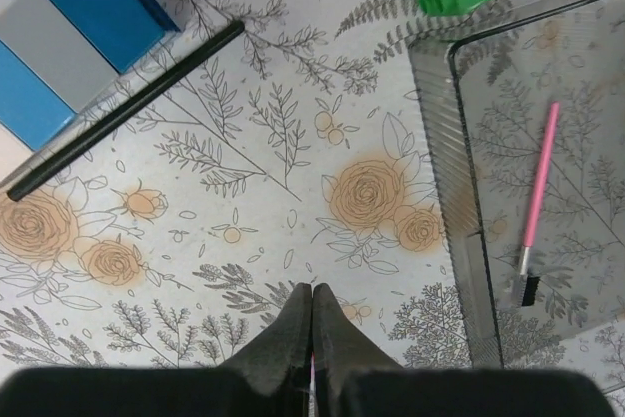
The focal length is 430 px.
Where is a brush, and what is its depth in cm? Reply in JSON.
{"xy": [521, 285], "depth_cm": 27.9}
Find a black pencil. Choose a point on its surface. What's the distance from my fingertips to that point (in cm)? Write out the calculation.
Where the fingertips would meet: at (312, 291), depth ≈ 14.9 cm
Black pencil: at (144, 97), depth ≈ 19.3 cm
Ahead = object depth − fingertip depth = 19.3 − 14.9 = 4.4 cm
Right of the fingertips ≈ -7.6 cm
Down from the fingertips ≈ -8.1 cm
Total distance = √(ahead² + right² + down²) = √(4.4² + (-7.6)² + (-8.1)²) = 11.9 cm
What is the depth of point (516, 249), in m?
0.275
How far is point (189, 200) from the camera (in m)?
0.222
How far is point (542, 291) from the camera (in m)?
0.295
